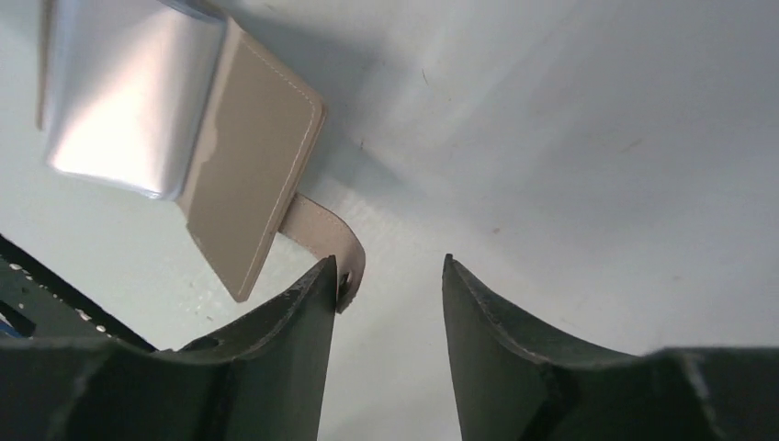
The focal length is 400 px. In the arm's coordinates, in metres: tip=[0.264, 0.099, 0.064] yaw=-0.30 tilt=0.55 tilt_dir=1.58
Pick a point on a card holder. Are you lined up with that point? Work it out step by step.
Card holder: pixel (258, 115)
Going straight down, the gripper lands at: (407, 219)
Gap right in the picture ≈ -0.055 m
Gap up in the picture ≈ 0.052 m
Picture right, in the arm's axes = (cos(yaw), sin(yaw)) = (cos(-0.30), sin(-0.30)) = (0.955, -0.296)
Picture up, in the arm's axes = (-sin(yaw), cos(yaw)) = (0.296, 0.955)
Move = gap right × picture right + gap up × picture up = -0.055 × (0.955, -0.296) + 0.052 × (0.296, 0.955) = (-0.037, 0.066) m
New position = tip + move = (0.264, 0.099) + (-0.037, 0.066) = (0.227, 0.165) m
Distance to move = √((-0.037)² + 0.066²) = 0.076 m
Lined up (within 0.02 m)? 0.076 ≥ 0.02, so no
